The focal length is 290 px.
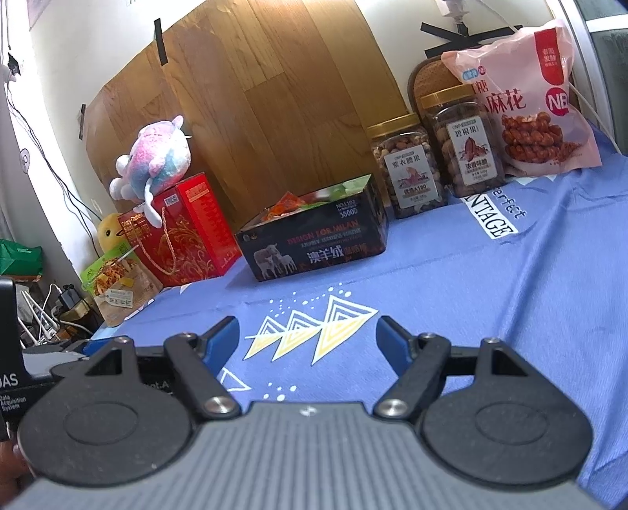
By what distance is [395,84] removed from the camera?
0.44 meters

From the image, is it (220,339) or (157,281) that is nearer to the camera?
(220,339)

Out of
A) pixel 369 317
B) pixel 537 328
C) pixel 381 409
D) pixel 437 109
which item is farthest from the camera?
pixel 437 109

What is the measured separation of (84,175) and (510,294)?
0.98 m

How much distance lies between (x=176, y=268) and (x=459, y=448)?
601mm

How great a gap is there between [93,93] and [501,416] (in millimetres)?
910

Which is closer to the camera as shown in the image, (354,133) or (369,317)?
(369,317)

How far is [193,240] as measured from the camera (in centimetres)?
52.3

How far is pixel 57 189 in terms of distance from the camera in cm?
62.9

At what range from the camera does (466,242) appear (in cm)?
29.6

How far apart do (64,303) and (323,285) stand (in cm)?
78.5

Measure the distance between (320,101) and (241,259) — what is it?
0.34 metres

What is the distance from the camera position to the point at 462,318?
20.6 centimetres

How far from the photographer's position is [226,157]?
570mm

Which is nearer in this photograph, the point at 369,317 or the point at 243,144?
the point at 369,317

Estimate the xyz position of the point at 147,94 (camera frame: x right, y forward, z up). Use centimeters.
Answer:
(-35.9, 52.3, 35.6)

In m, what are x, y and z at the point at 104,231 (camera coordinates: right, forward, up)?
(-0.472, 0.568, 0.047)

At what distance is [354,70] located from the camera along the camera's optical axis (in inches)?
17.36

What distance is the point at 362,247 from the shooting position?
371 mm

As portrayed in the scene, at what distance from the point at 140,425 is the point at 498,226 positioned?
36.9cm

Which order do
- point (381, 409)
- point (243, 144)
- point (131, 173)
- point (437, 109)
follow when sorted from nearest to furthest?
point (381, 409) → point (437, 109) → point (131, 173) → point (243, 144)

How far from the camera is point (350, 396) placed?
0.19 m

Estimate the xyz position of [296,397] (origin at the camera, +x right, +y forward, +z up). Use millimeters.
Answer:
(-7, 212, -116)
